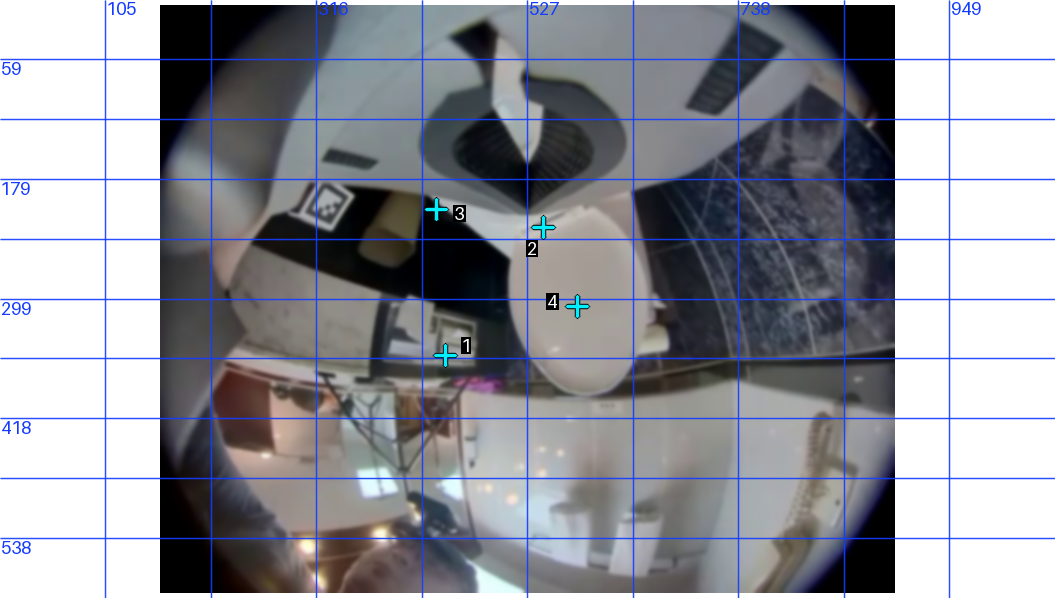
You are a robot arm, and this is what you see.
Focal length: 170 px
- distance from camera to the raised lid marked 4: 414 millimeters.
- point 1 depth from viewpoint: 510 millimeters.
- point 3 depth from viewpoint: 781 millimeters.
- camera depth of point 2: 439 millimeters.
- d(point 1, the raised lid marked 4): 430 millimeters.
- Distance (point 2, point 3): 696 millimeters.
